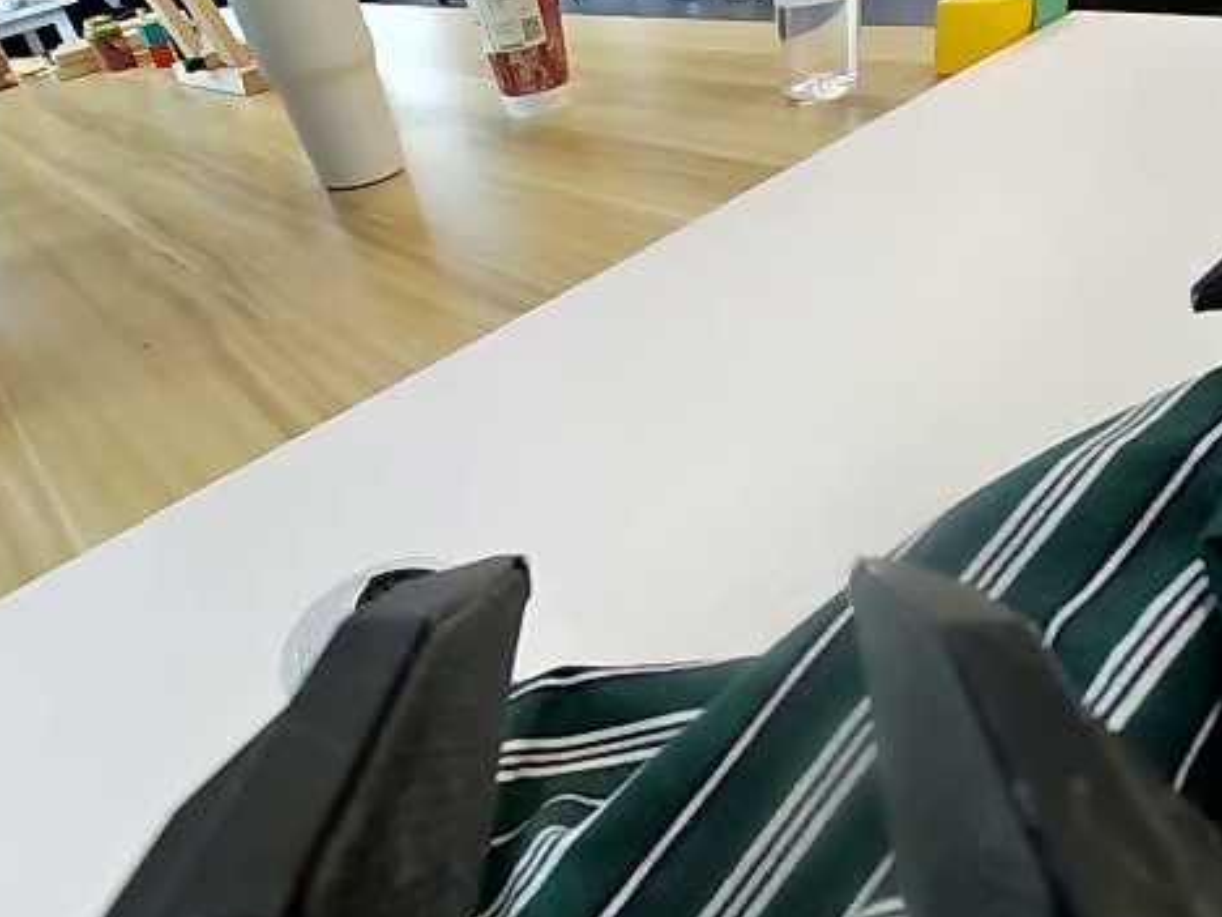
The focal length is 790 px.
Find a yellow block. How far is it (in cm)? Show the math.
Location: (977, 19)
Edges: (936, 31), (1027, 31)
Size in pixels = 1027 - 936 = 91 px
Real size: about 5.7 cm
Depth = focal length * real size / size in pixels = 790 * 5.7 / 91 = 49.5 cm
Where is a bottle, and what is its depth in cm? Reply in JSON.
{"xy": [810, 1], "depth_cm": 51.2}
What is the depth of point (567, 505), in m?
0.264
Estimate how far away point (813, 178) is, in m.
0.419
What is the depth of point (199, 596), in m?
0.259
